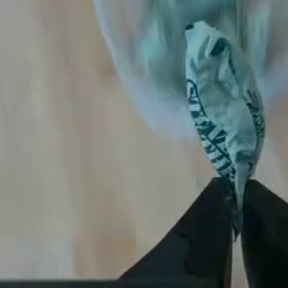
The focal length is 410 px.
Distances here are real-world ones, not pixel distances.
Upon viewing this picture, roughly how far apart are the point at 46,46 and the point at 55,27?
15 mm

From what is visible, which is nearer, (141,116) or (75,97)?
(141,116)

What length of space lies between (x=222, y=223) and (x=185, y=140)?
0.161m

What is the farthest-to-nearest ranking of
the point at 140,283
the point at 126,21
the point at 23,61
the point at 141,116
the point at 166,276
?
the point at 23,61, the point at 126,21, the point at 141,116, the point at 166,276, the point at 140,283

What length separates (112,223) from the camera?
0.799 feet

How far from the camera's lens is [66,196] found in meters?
0.261

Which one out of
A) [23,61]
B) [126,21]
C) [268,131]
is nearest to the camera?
[268,131]

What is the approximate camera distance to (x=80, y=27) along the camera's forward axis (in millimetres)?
291

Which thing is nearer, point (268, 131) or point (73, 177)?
point (268, 131)

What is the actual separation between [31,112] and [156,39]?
0.110m

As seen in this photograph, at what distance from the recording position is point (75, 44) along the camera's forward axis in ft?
0.947

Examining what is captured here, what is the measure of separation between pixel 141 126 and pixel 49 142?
0.218 feet

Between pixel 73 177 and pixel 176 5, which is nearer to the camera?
pixel 176 5

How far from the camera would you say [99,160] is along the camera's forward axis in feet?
0.847

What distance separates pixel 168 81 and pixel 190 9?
4.4 cm

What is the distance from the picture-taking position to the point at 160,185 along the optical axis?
0.776 ft

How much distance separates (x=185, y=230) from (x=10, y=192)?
0.740ft

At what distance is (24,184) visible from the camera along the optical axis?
0.277m

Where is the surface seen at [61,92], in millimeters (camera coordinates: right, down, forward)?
(-55, -35, 283)

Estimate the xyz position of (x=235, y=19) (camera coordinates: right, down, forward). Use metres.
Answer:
(0.054, -0.074, 0.231)

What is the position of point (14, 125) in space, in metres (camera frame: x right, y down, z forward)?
(-0.088, -0.013, 0.293)

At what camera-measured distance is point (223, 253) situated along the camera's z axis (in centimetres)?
6.6

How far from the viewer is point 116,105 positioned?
0.263 m
